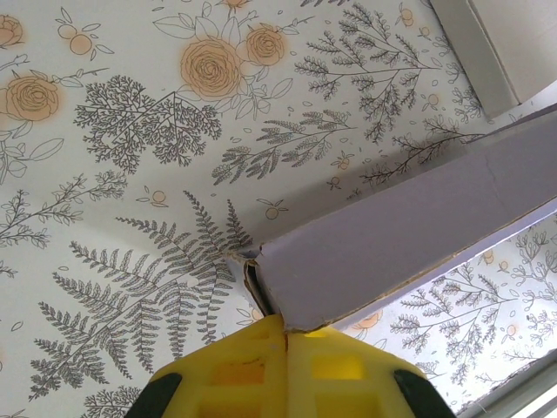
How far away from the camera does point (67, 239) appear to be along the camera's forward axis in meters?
0.198

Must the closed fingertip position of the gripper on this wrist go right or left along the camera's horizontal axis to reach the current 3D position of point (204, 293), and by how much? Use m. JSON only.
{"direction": "left", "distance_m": 0.052}

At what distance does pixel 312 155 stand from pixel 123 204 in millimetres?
128

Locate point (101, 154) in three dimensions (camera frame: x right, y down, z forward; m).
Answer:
(-0.109, -0.033, 0.204)

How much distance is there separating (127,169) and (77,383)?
13.0 cm

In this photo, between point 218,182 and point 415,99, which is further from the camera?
point 415,99

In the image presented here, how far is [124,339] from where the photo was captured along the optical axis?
205 mm

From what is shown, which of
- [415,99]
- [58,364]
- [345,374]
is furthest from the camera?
[415,99]

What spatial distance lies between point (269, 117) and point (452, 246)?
15.9cm

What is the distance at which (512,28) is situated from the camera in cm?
25.2

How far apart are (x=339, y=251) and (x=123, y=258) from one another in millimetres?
152

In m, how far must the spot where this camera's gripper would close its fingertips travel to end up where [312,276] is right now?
0.018

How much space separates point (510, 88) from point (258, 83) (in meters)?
0.188

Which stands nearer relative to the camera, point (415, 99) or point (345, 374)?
point (345, 374)

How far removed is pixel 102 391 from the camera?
0.658 feet

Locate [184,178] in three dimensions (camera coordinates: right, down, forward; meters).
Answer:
(-0.062, -0.020, 0.217)

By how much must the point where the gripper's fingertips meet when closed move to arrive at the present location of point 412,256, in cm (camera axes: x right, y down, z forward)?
(3.9, -2.0, 1.1)

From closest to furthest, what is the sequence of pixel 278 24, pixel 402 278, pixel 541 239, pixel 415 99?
pixel 402 278 → pixel 278 24 → pixel 415 99 → pixel 541 239

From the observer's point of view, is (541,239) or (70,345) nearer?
(70,345)

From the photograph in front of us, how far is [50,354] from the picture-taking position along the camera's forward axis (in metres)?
0.194

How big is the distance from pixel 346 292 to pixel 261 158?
14.9cm

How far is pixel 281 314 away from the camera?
9.2 centimetres

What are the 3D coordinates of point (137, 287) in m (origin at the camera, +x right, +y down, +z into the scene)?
(-0.089, 0.048, 0.207)

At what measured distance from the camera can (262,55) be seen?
233 millimetres

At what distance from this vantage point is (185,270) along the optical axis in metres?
0.215

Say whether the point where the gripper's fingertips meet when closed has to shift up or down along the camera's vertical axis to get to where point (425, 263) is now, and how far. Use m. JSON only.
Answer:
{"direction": "up", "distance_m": 0.018}

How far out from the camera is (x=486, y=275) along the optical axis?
27.7 cm
